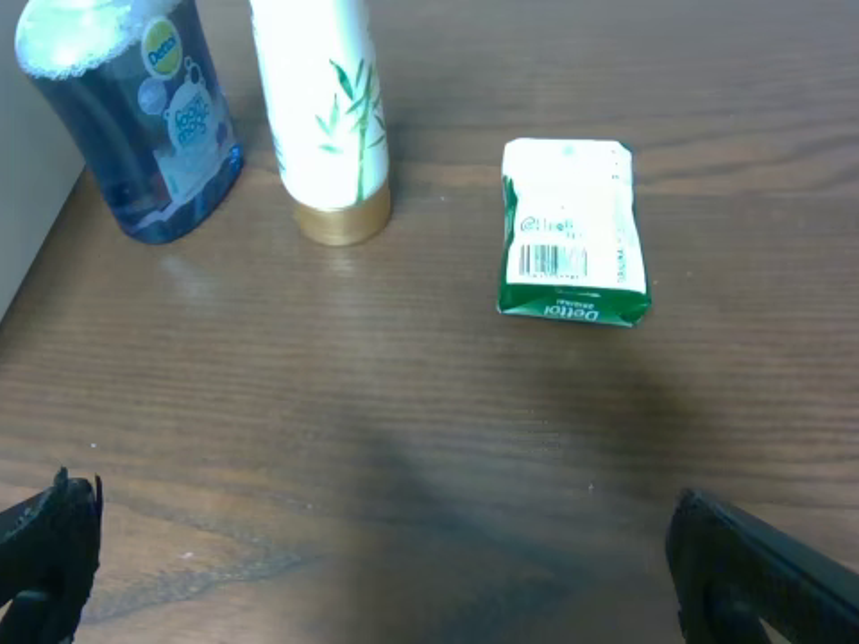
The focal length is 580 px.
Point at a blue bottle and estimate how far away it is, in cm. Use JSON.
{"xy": [113, 59], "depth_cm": 21.5}
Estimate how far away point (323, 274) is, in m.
0.264
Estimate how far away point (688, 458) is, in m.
0.204
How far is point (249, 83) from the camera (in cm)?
35.8
